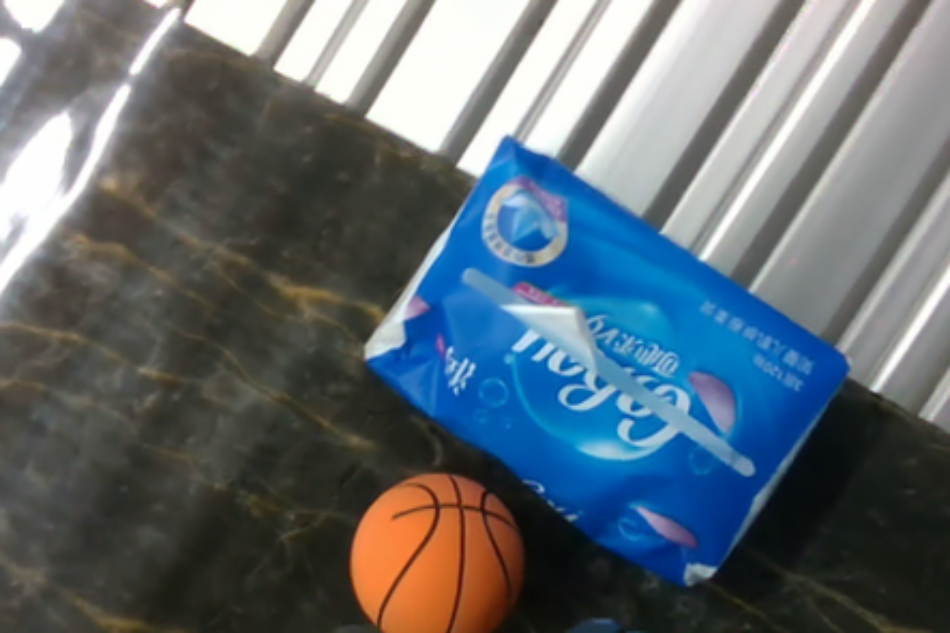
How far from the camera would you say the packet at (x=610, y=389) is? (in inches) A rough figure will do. 12 inches
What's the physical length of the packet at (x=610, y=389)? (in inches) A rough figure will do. 5 inches
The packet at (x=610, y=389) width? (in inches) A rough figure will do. 4 inches
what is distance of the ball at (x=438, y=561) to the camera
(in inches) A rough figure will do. 12 inches
